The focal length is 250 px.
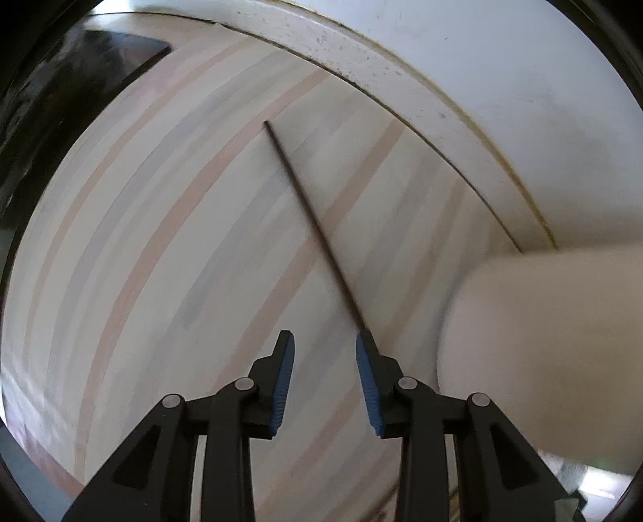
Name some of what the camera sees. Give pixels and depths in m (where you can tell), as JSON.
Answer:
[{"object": "thin black chopstick", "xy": [314, 223], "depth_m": 0.143}, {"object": "white utensil holder", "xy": [542, 341]}, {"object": "striped mat", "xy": [160, 241], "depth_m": 0.116}]

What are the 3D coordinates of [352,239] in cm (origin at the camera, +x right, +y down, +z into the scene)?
(2.1, -1.9, 14.8)

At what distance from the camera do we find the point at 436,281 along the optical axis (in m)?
0.163

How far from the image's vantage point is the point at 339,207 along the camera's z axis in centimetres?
14.8

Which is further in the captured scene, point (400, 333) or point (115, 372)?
point (400, 333)

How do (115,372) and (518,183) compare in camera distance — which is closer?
(115,372)

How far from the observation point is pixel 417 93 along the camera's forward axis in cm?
14.1

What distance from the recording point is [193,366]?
11.3 cm

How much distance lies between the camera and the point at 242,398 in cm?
6.7

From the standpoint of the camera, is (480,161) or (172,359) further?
(480,161)

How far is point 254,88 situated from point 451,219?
0.600ft

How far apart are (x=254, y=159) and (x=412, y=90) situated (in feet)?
0.425

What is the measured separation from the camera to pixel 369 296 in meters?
0.147

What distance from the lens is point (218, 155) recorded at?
0.427 feet

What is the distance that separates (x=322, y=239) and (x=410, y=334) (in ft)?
0.276

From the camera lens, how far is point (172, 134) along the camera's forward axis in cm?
12.3

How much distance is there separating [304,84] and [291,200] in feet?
0.347

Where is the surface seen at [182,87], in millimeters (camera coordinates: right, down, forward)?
(-102, -138, 127)
